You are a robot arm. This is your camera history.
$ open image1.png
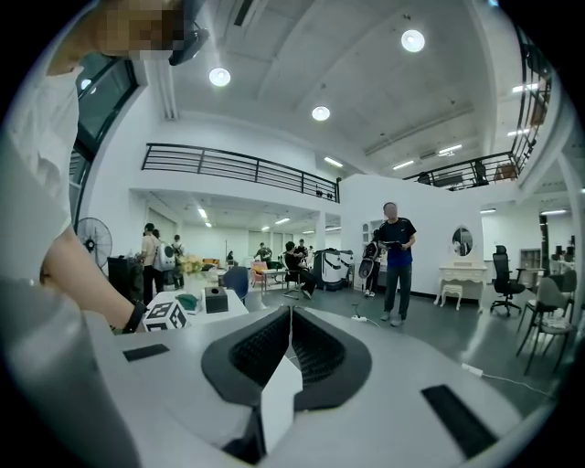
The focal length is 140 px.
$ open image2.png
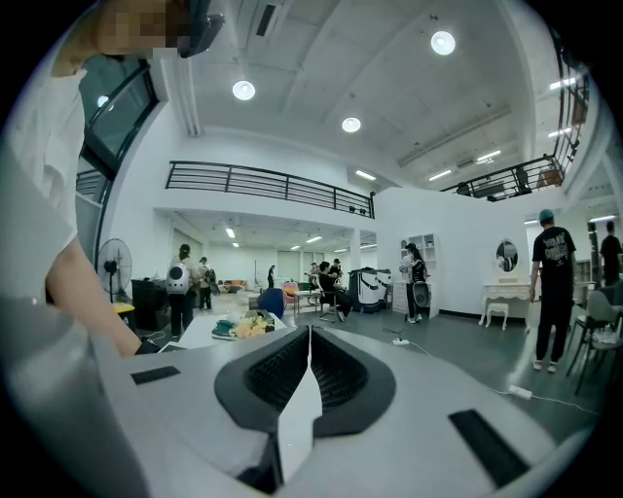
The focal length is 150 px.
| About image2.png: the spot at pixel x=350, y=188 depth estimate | 6.29 m |
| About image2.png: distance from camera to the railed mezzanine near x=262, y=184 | 3.53 m |
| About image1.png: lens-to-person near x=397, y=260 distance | 1.80 m |
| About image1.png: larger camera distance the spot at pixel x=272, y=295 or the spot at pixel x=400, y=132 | The spot at pixel x=400, y=132 |
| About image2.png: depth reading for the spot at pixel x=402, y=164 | 5.87 m |
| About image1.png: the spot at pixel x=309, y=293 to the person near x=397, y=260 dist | 1.97 m |
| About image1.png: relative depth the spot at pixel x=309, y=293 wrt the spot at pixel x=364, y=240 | -0.83 m |
